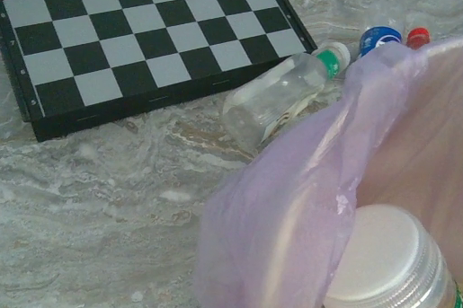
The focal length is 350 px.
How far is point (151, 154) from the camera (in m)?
0.408
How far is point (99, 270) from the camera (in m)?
0.354
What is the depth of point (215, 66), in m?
0.420
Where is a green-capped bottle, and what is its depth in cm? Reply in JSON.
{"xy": [278, 100], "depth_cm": 41.2}
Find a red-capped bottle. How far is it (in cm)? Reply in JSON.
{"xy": [418, 35], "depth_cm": 51.5}
